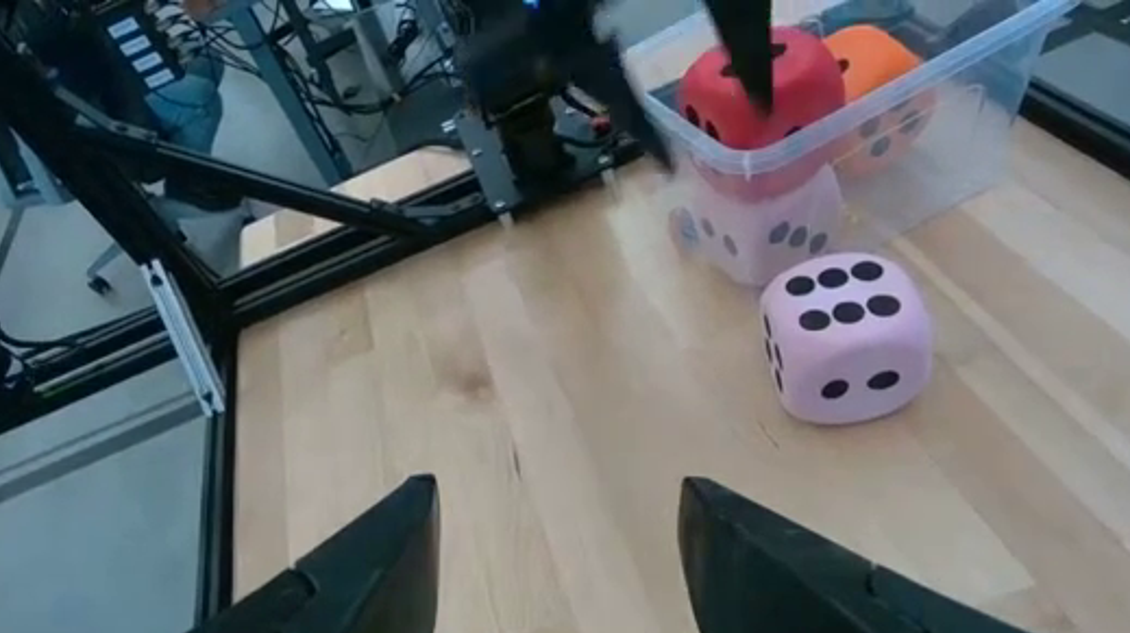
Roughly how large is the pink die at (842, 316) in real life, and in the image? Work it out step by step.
Physical size ~ 10.2 cm
Endpoints: (826, 258), (870, 417)
Apparent size = sqrt((870 - 826)**2 + (417 - 258)**2) = 165 px
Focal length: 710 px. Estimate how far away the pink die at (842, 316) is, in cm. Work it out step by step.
Depth = focal length * physical size / apparent size = 710 * 10.2 / 165 = 43.9 cm
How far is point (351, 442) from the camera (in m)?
0.577
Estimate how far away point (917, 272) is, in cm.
50.4
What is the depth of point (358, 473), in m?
0.554
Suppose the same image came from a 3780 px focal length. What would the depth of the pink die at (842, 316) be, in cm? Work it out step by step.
Depth = focal length * physical size / apparent size = 3780 * 10.2 / 165 = 233.7 cm
